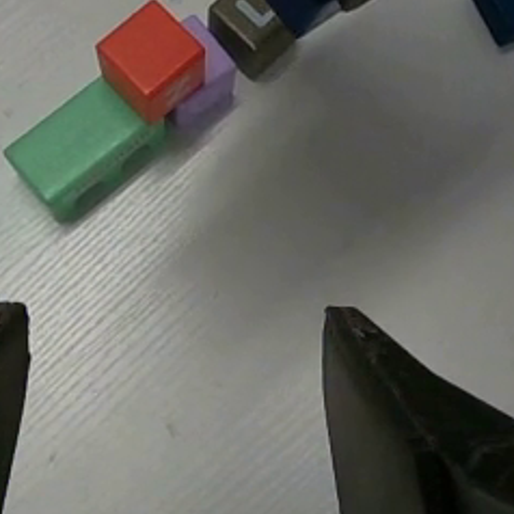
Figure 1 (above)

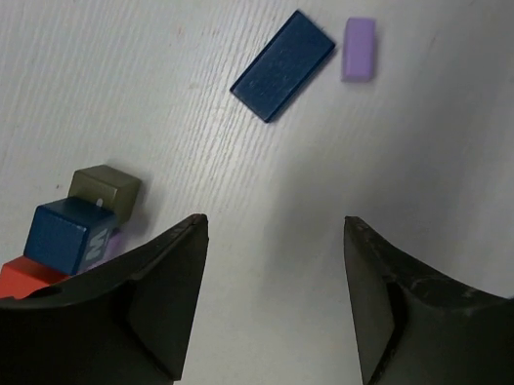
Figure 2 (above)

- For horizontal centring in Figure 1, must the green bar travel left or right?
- right
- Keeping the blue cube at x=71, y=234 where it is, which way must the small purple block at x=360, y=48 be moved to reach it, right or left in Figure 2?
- left
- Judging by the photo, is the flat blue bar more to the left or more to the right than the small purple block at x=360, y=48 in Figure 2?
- left
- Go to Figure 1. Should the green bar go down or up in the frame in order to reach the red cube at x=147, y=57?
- up
